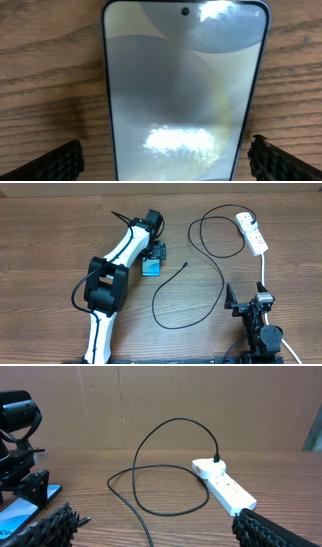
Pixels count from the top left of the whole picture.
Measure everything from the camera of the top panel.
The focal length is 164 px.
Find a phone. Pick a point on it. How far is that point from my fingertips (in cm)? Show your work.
Where the fingertips would meet: at (159, 148), depth ≈ 9.5 cm
Phone: at (183, 90), depth ≈ 8.5 cm
Ahead = object depth - fingertip depth = 8.5 - 9.5 = -1.0 cm
Right of the fingertips ≈ 1.3 cm
Down from the fingertips ≈ -3.4 cm
Distance = √(ahead² + right² + down²) = √((-1.0)² + 1.3² + (-3.4)²) = 3.8 cm
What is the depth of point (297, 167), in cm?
6.7
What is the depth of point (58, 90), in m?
0.093
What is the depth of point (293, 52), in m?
0.084
